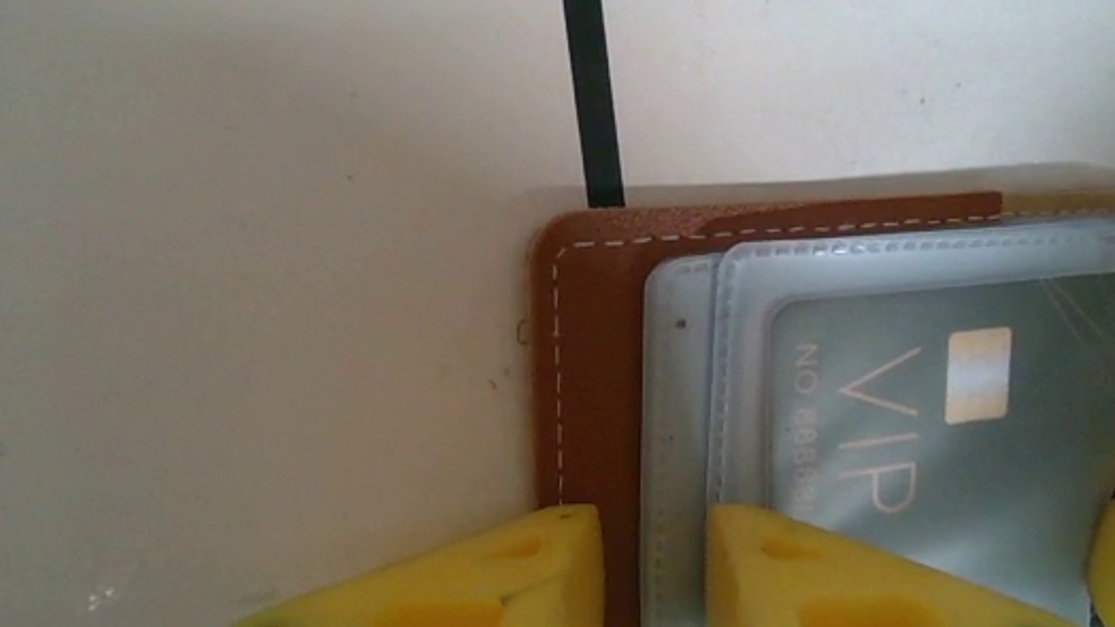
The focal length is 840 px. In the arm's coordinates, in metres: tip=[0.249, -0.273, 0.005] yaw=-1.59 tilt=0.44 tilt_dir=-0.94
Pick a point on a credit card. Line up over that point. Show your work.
Credit card: pixel (964, 426)
Spot straight below the gripper: (651, 542)
Error right in the picture ≈ 0.037 m
Error up in the picture ≈ 0.011 m
Picture right, in the arm's axes = (cos(yaw), sin(yaw)) = (cos(-1.59), sin(-1.59)) = (-0.019, -1.000)
Picture up, in the arm's axes = (-sin(yaw), cos(yaw)) = (1.000, -0.019)
Move = error right * picture right + error up * picture up = 0.037 * (-0.019, -1.000) + 0.011 * (1.000, -0.019) = (0.010, -0.037) m
Goal = tip + move = (0.249, -0.273) + (0.010, -0.037) = (0.259, -0.310) m
Distance to move = sqrt(0.010^2 + (-0.037)^2) = 0.038 m
Lined up to begin with (within 0.02 m)? 0.038 >= 0.02, so no
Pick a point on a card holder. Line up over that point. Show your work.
Card holder: pixel (579, 362)
Spot straight below the gripper: (651, 542)
Error right in the picture ≈ -0.008 m
Error up in the picture ≈ 0.022 m
Picture right, in the arm's axes = (cos(yaw), sin(yaw)) = (cos(-1.59), sin(-1.59)) = (-0.019, -1.000)
Picture up, in the arm's axes = (-sin(yaw), cos(yaw)) = (1.000, -0.019)
Move = error right * picture right + error up * picture up = -0.008 * (-0.019, -1.000) + 0.022 * (1.000, -0.019) = (0.022, 0.008) m
Goal = tip + move = (0.249, -0.273) + (0.022, 0.008) = (0.271, -0.265) m
Distance to move = sqrt(0.022^2 + 0.008^2) = 0.023 m
Lined up to begin with (within 0.02 m)? 0.023 >= 0.02, so no
